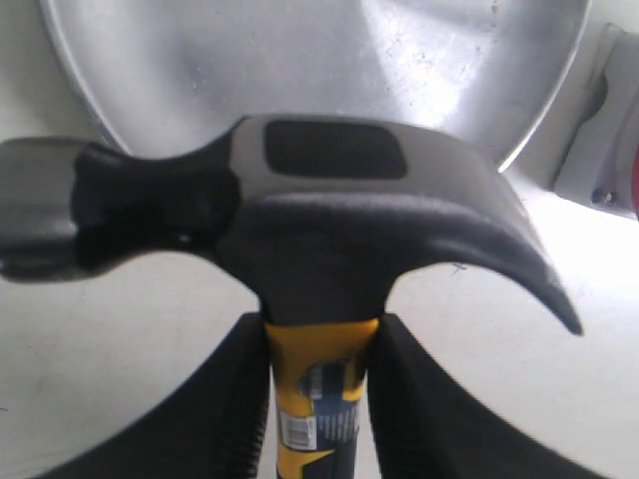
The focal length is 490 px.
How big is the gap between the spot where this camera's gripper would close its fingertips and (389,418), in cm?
3.0

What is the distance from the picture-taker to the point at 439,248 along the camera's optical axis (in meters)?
0.08

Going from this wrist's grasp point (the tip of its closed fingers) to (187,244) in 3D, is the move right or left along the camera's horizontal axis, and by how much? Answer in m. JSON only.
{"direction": "left", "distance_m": 0.021}

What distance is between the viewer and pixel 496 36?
20.2cm

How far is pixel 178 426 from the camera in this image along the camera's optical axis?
7.0cm

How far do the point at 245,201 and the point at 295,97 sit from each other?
12.3 centimetres

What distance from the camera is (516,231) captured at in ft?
0.27

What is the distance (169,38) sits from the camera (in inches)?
6.18

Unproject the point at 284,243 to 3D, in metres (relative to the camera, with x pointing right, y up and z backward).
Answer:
(-0.005, -0.004, -0.073)

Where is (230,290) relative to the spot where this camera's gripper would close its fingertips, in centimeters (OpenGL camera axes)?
(-3.8, 0.1, -8.6)

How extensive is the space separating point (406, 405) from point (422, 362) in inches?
0.51

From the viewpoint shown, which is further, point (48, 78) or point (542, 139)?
point (542, 139)

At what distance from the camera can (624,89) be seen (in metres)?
0.23

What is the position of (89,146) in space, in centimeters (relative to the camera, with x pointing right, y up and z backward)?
(-3.3, 1.0, -7.2)

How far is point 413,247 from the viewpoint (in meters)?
0.08

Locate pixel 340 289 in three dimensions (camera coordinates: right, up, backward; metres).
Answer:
(0.004, -0.012, -0.084)

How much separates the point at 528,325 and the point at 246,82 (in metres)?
0.22

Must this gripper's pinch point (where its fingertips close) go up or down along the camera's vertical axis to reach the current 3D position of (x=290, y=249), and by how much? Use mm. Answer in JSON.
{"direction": "up", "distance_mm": 27}

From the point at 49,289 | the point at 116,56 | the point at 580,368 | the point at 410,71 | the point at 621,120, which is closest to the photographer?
the point at 116,56

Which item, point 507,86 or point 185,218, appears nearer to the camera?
point 185,218

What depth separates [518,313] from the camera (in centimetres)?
28.7

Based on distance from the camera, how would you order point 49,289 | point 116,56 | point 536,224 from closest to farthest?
1. point 116,56
2. point 49,289
3. point 536,224

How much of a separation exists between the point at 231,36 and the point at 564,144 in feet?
0.57

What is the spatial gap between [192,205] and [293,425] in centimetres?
6.0

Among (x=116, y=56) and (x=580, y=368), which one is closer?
(x=116, y=56)

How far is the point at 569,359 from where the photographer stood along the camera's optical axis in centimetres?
32.6

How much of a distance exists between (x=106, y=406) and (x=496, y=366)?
216 millimetres
